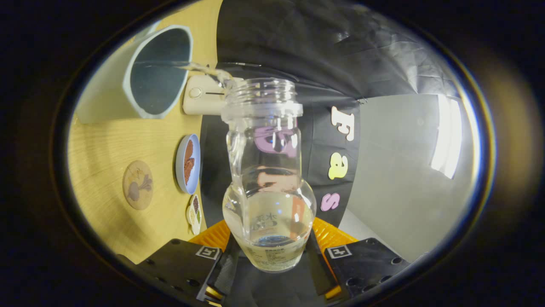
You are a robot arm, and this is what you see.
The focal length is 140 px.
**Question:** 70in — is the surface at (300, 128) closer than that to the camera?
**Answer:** yes

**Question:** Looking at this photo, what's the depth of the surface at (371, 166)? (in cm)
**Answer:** 145.9cm

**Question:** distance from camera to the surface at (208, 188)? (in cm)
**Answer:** 74.5cm

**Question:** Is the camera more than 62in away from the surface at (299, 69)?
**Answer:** no

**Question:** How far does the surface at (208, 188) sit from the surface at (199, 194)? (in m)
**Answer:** 0.142m

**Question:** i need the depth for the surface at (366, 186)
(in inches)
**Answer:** 60.1in

